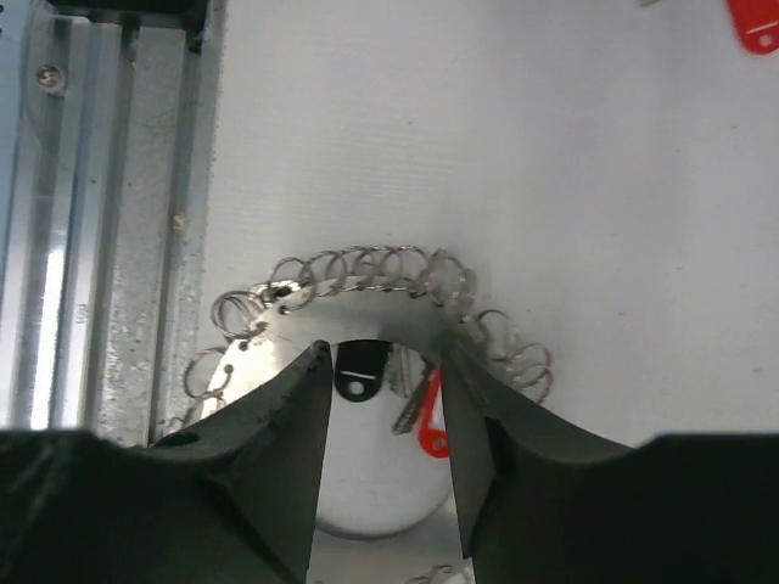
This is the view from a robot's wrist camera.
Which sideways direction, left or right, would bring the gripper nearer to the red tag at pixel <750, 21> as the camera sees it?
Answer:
Right
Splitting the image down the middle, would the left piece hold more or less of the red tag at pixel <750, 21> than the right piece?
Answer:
Less
